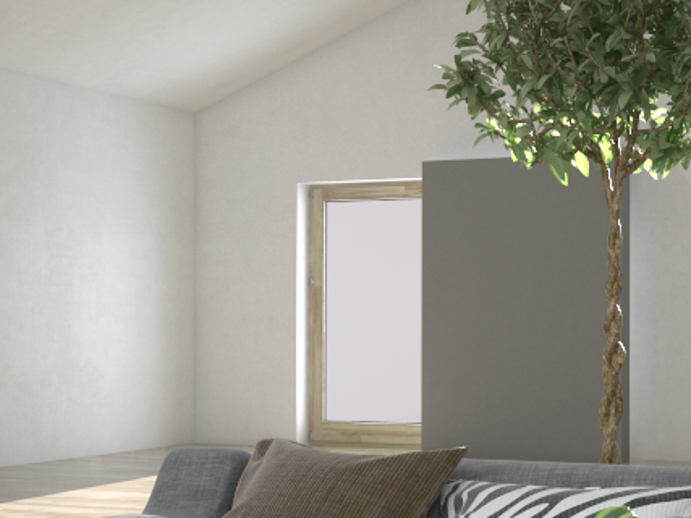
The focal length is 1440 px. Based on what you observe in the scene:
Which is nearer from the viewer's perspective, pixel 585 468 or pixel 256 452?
pixel 585 468

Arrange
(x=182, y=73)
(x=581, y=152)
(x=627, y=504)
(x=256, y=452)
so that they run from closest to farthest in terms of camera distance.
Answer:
(x=627, y=504), (x=256, y=452), (x=581, y=152), (x=182, y=73)

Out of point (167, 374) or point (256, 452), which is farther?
point (167, 374)

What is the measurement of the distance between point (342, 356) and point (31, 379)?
8.31 feet

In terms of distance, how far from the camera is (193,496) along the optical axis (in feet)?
10.7

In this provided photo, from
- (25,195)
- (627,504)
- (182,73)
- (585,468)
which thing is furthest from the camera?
(182,73)

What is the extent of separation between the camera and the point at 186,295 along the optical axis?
12.3 metres

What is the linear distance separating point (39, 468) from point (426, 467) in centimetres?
769

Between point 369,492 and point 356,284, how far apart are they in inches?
354

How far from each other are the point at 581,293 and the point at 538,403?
2.88 ft

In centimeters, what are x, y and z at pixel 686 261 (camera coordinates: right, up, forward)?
(248, -1, 1028)

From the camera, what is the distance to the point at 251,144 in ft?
39.9

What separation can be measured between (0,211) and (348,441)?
330 cm

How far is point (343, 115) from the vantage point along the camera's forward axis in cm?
1174

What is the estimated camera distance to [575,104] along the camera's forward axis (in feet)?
10.5

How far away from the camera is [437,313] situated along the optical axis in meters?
10.9

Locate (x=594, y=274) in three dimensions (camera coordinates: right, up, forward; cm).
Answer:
(180, -11, 1030)

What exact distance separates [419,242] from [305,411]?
171cm

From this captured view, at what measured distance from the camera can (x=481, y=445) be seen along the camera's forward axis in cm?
1067

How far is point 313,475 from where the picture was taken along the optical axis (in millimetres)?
2956

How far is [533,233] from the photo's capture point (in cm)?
1055

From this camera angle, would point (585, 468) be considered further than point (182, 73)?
No

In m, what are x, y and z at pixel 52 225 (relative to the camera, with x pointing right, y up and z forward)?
(-2.10, 0.23, 10.86)
